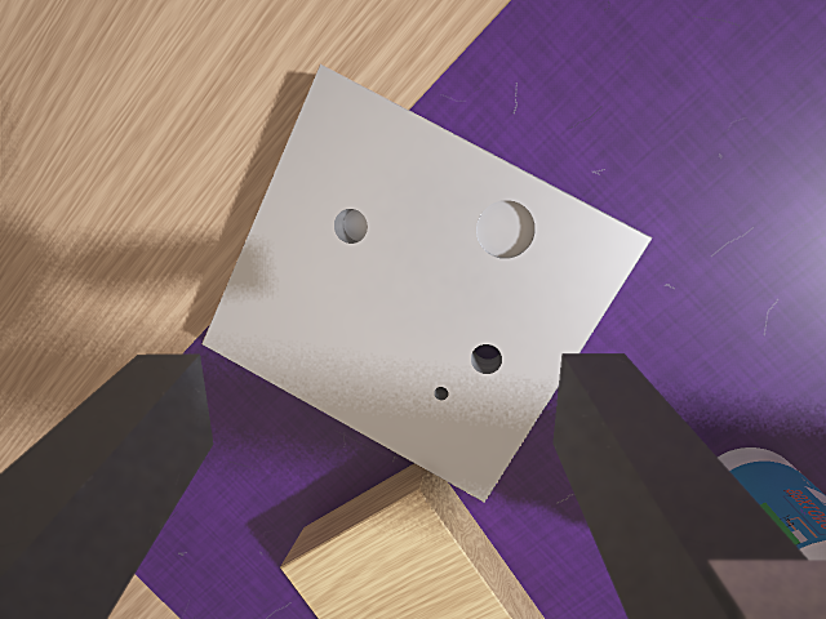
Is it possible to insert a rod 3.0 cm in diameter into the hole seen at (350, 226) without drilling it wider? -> No.
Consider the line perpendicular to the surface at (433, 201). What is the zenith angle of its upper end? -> 0°.
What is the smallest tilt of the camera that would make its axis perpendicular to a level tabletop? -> 15°.
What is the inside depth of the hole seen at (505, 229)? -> 0.7 cm.
